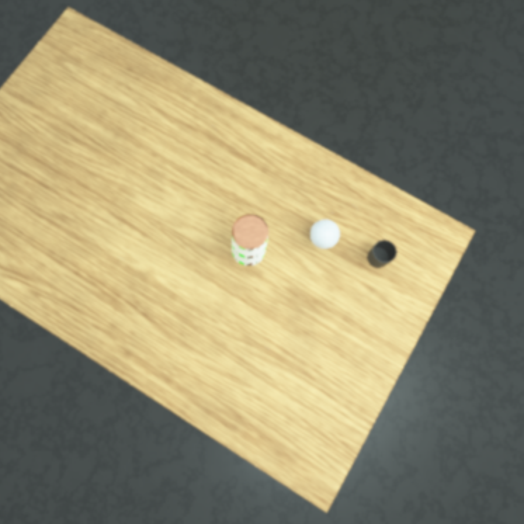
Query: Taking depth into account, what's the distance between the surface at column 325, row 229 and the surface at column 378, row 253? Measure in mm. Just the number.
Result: 131
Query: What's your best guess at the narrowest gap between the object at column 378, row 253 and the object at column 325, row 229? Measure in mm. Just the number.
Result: 67
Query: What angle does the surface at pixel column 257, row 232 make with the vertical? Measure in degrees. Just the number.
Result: 89
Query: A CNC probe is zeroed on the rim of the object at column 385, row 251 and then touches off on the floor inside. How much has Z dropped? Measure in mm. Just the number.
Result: 42
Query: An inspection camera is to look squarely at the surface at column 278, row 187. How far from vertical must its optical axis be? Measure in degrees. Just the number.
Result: 0
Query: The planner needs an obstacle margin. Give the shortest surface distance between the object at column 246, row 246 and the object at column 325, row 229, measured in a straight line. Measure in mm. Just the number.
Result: 91
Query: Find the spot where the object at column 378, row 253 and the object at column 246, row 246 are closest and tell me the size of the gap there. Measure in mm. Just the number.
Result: 205
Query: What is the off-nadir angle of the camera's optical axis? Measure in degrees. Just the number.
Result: 15
